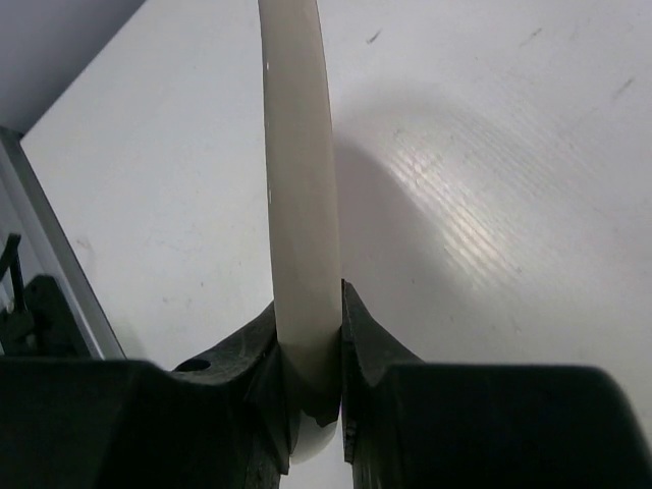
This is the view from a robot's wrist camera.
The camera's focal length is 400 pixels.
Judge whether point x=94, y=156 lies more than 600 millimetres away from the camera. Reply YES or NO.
NO
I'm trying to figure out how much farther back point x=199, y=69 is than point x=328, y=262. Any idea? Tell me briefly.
Around 253 millimetres deeper.
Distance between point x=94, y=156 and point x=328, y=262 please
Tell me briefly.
367 millimetres
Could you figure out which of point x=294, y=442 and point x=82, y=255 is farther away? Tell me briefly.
Point x=82, y=255 is the farther one.
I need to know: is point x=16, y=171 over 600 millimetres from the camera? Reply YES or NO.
NO
